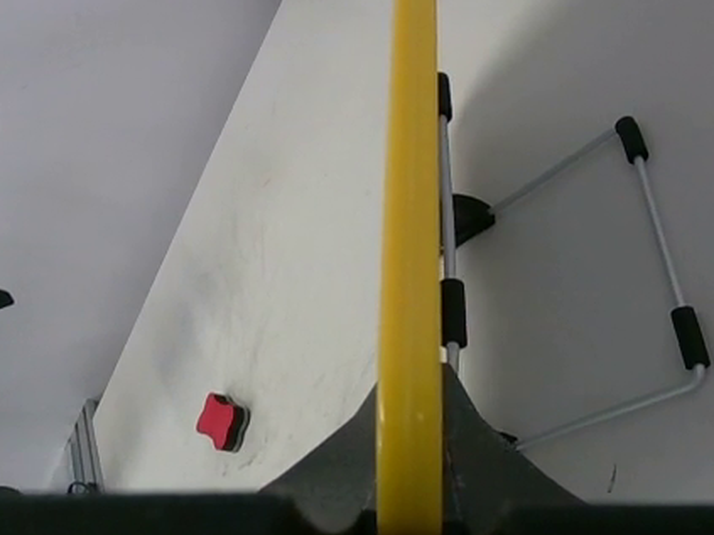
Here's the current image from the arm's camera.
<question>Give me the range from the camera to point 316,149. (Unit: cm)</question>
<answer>67.0 cm</answer>
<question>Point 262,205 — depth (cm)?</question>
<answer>74.2 cm</answer>
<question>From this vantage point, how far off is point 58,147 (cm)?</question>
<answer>94.5 cm</answer>
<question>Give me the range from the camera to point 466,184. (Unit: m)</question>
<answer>0.440 m</answer>
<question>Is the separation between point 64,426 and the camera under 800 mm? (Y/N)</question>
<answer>N</answer>
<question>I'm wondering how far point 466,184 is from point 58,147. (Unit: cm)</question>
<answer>70.3 cm</answer>
